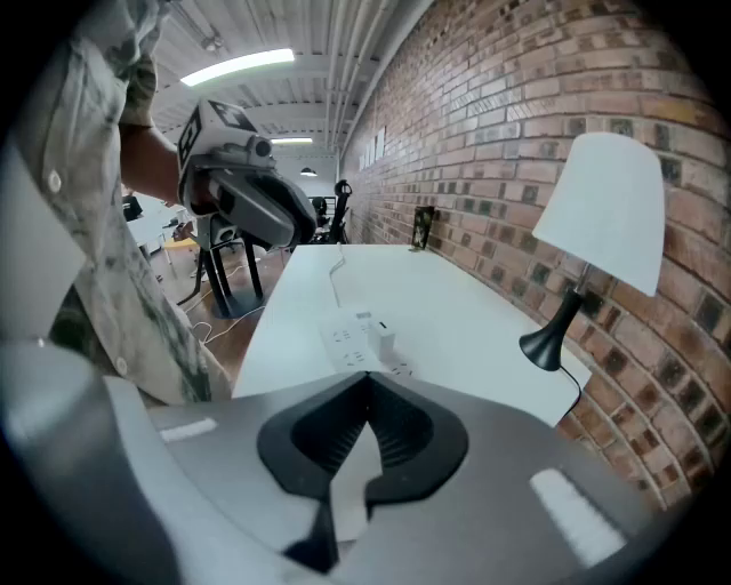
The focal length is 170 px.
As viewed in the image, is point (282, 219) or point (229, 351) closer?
point (282, 219)

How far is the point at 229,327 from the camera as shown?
1083 millimetres

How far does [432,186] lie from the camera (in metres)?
0.722

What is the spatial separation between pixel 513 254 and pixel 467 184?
0.309 meters

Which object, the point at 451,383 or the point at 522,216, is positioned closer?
the point at 451,383

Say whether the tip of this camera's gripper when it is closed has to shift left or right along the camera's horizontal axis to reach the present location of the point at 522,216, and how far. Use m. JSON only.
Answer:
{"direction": "right", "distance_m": 0.410}

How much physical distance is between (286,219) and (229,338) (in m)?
1.343

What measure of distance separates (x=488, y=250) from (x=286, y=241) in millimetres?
577

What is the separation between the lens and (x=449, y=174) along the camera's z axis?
23.54 inches

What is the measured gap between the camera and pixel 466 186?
0.524m

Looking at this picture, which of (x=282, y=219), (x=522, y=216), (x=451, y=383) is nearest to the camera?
(x=282, y=219)

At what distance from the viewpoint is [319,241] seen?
63.16 inches

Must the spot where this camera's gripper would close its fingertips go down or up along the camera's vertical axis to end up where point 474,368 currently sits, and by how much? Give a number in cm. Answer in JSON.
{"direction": "down", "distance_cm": 5.3}

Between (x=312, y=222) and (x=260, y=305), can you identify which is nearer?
(x=312, y=222)

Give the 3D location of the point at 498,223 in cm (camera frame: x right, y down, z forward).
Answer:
(38.6, -19.8, 42.9)

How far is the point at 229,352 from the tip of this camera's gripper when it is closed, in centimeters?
126.0

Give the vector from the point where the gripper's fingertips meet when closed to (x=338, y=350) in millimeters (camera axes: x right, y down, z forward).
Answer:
(-35, 29, 115)

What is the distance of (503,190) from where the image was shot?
38.7 cm

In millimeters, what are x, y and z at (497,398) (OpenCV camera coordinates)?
(152, 131, 158)

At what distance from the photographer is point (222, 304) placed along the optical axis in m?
1.110

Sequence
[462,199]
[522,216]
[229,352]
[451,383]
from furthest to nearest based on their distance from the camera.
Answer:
[229,352], [462,199], [522,216], [451,383]

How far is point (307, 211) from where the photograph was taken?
5.51 inches

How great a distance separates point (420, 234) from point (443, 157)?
36.6cm

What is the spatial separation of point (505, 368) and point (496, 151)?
0.589 metres

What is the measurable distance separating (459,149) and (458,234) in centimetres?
34.0

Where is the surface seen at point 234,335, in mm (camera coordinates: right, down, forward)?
(-972, 332, 1029)

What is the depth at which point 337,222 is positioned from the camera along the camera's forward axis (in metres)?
1.521
